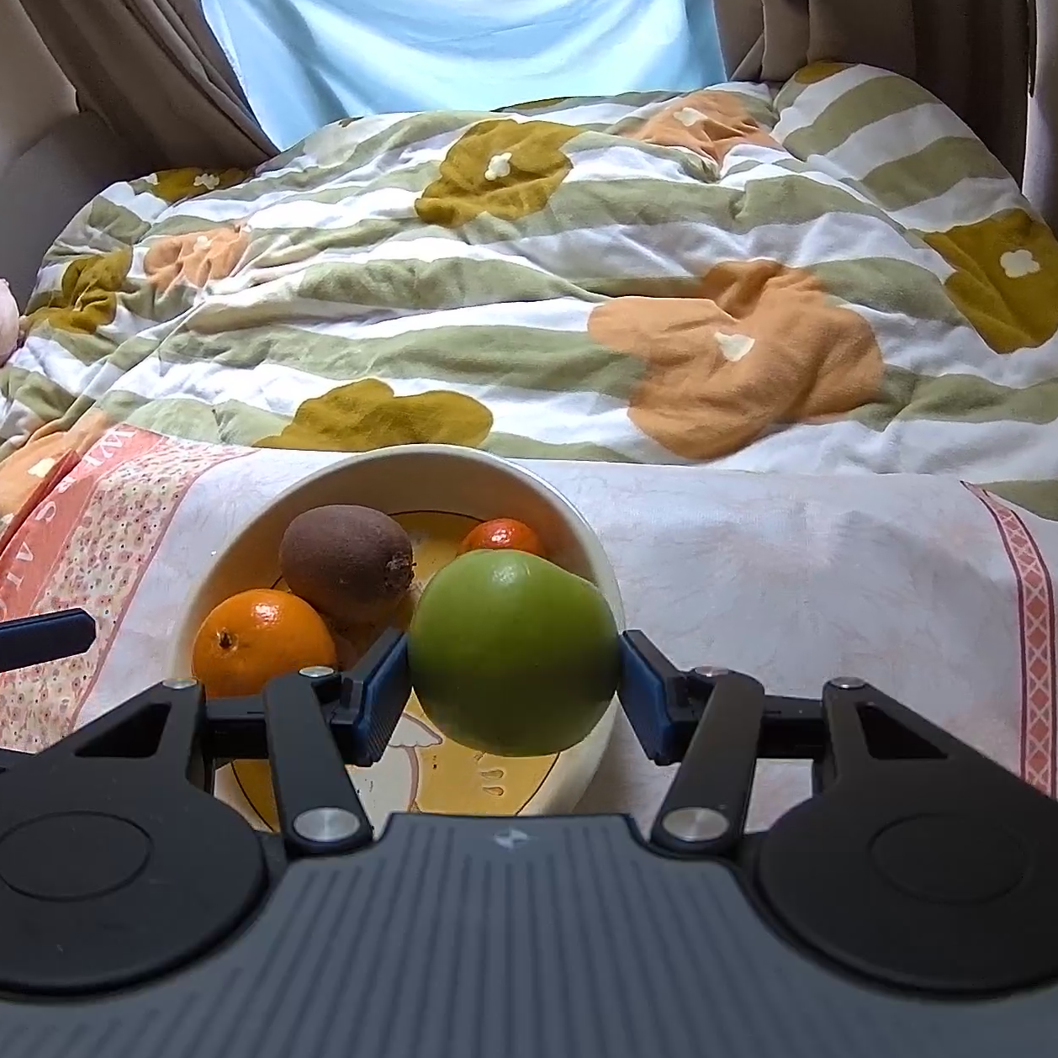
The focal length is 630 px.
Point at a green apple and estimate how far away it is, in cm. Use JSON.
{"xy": [513, 650], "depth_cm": 11.6}
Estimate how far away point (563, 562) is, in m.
0.235
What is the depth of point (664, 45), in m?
1.032
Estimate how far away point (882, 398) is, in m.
0.474
